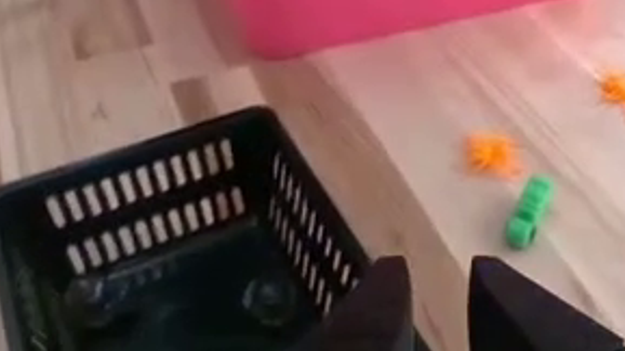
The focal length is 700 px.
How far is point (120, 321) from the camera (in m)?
0.274
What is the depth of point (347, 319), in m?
0.081
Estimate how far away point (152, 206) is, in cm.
28.3
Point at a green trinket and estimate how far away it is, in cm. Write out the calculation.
Location: (535, 211)
Edges: (511, 248), (547, 176)
Apparent size = sqrt((547 - 511)**2 + (248 - 176)**2) = 80 px
True size ~ 3.8 cm
Depth = focal length * true size / apparent size = 700 * 3.8 / 80 = 33.2 cm
